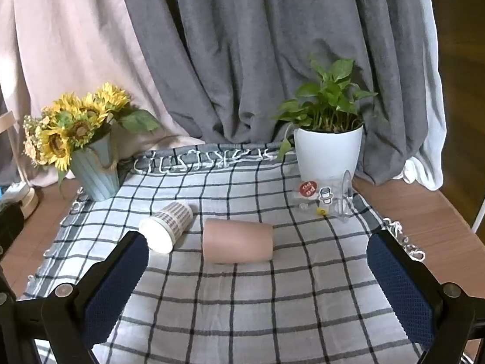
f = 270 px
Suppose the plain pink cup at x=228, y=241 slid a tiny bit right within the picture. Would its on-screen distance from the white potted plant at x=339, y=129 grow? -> no
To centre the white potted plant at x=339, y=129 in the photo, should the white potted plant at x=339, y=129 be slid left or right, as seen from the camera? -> left
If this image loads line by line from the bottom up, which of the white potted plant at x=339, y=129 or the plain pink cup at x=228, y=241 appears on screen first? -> the plain pink cup
